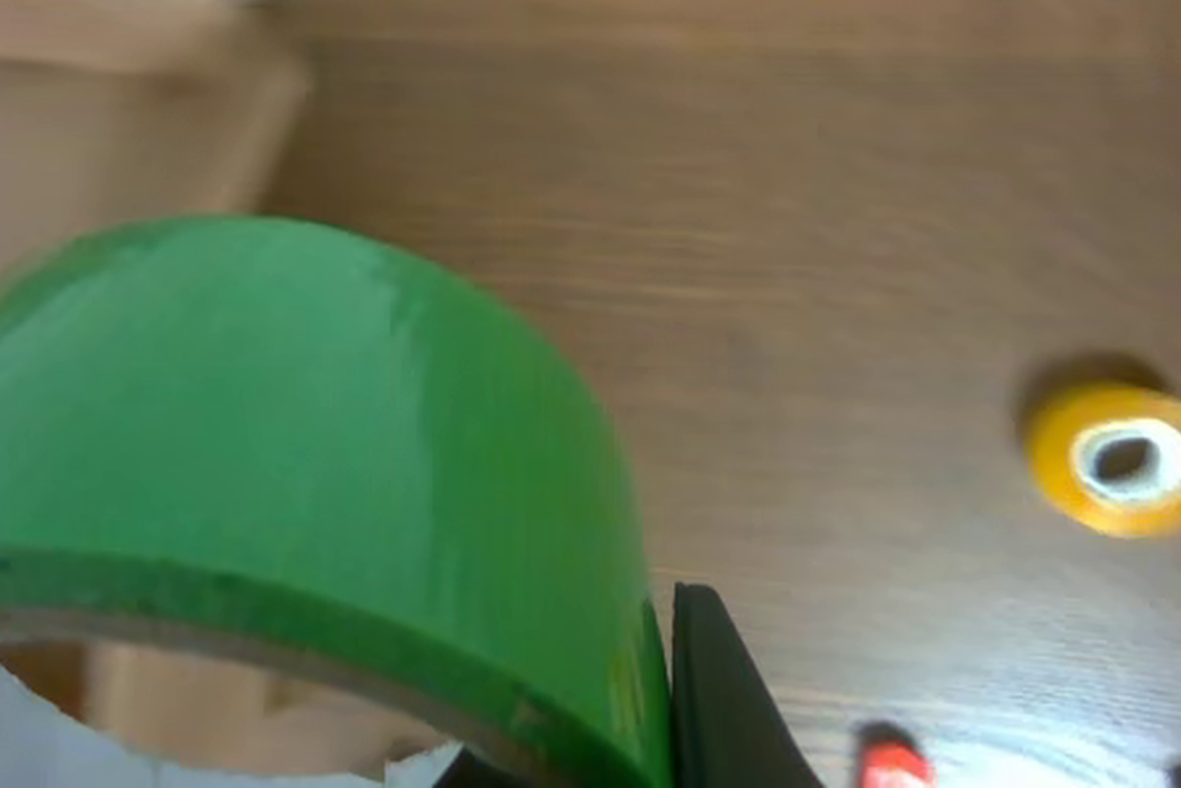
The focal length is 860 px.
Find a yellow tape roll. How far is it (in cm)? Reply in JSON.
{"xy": [1126, 454], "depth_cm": 31.3}
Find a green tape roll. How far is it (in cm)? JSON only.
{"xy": [283, 538], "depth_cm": 5.9}
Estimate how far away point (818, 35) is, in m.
0.324
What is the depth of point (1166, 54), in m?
0.313
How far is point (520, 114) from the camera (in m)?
0.335
